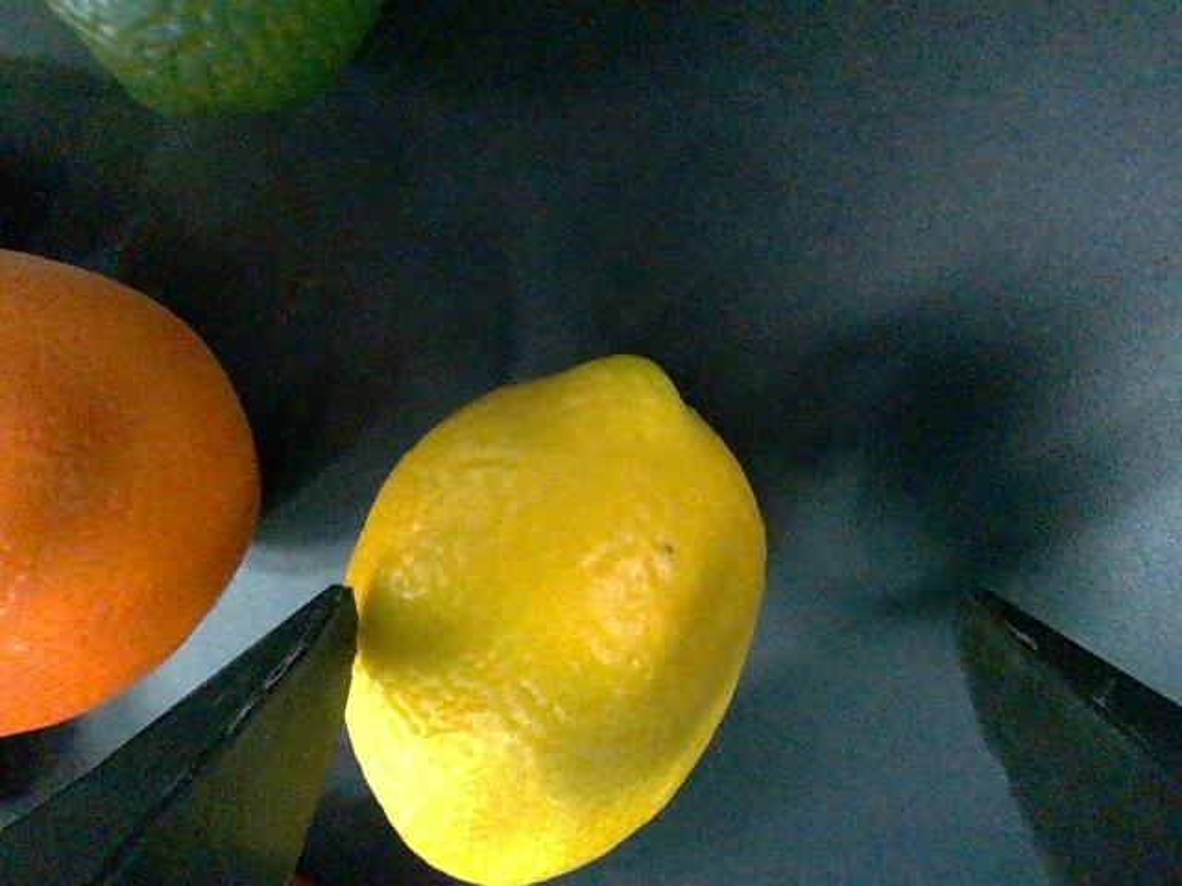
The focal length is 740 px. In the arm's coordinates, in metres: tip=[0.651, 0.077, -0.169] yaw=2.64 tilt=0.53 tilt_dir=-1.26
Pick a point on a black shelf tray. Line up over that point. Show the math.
Black shelf tray: pixel (885, 279)
Going straight down, the gripper lands at: (649, 616)
Gap right in the picture ≈ 0.025 m
Gap up in the picture ≈ 0.048 m
Picture right, in the arm's axes = (cos(yaw), sin(yaw)) = (cos(2.64), sin(2.64)) = (-0.877, 0.481)
Picture up, in the arm's axes = (-sin(yaw), cos(yaw)) = (-0.481, -0.877)
Move = gap right × picture right + gap up × picture up = 0.025 × (-0.877, 0.481) + 0.048 × (-0.481, -0.877) = (-0.045, -0.030) m
New position = tip + move = (0.651, 0.077) + (-0.045, -0.030) = (0.606, 0.047) m
Length of the move = √((-0.045)² + (-0.030)²) = 0.054 m
Lined up already (within 0.02 m)? 0.054 ≥ 0.02, so no
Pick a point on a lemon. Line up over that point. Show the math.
Lemon: pixel (553, 619)
Going straight down, the gripper lands at: (649, 616)
Gap right in the picture ≈ -0.009 m
Gap up in the picture ≈ 0.002 m
Picture right, in the arm's axes = (cos(yaw), sin(yaw)) = (cos(2.64), sin(2.64)) = (-0.877, 0.481)
Picture up, in the arm's axes = (-sin(yaw), cos(yaw)) = (-0.481, -0.877)
Move = gap right × picture right + gap up × picture up = -0.009 × (-0.877, 0.481) + 0.002 × (-0.481, -0.877) = (0.007, -0.006) m
New position = tip + move = (0.651, 0.077) + (0.007, -0.006) = (0.658, 0.071) m
Length of the move = √(0.007² + (-0.006)²) = 0.009 m
Lined up already (within 0.02 m)? 0.009 < 0.02, so yes
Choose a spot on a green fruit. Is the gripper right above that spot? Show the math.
Green fruit: pixel (205, 45)
Going straight down, the gripper lands at: (649, 616)
Gap right in the picture ≈ -0.071 m
Gap up in the picture ≈ 0.080 m
Picture right, in the arm's axes = (cos(yaw), sin(yaw)) = (cos(2.64), sin(2.64)) = (-0.877, 0.481)
Picture up, in the arm's axes = (-sin(yaw), cos(yaw)) = (-0.481, -0.877)
Move = gap right × picture right + gap up × picture up = -0.071 × (-0.877, 0.481) + 0.080 × (-0.481, -0.877) = (0.024, -0.104) m
New position = tip + move = (0.651, 0.077) + (0.024, -0.104) = (0.675, -0.027) m
Length of the move = √(0.024² + (-0.104)²) = 0.107 m
Lined up (within 0.02 m)? 0.107 ≥ 0.02, so no
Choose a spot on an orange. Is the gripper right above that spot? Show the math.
Orange: pixel (95, 501)
Going straight down, the gripper lands at: (649, 616)
Gap right in the picture ≈ -0.091 m
Gap up in the picture ≈ 0.010 m
Picture right, in the arm's axes = (cos(yaw), sin(yaw)) = (cos(2.64), sin(2.64)) = (-0.877, 0.481)
Picture up, in the arm's axes = (-sin(yaw), cos(yaw)) = (-0.481, -0.877)
Move = gap right × picture right + gap up × picture up = -0.091 × (-0.877, 0.481) + 0.010 × (-0.481, -0.877) = (0.075, -0.053) m
New position = tip + move = (0.651, 0.077) + (0.075, -0.053) = (0.726, 0.024) m
Length of the move = √(0.075² + (-0.053)²) = 0.092 m
Lined up (within 0.02 m)? 0.092 ≥ 0.02, so no
